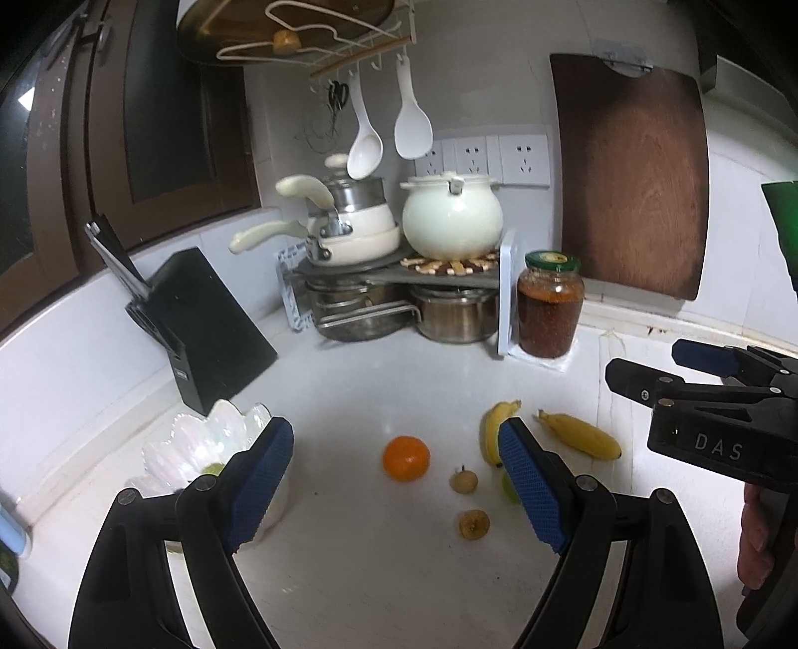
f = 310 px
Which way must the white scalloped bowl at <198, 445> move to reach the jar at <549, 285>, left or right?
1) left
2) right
2
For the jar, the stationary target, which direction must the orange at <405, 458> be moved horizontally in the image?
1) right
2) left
1
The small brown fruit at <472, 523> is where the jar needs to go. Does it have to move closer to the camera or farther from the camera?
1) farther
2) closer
2
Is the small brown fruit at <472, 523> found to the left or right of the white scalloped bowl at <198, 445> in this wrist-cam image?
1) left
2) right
2
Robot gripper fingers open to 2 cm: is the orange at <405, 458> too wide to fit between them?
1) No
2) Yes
2
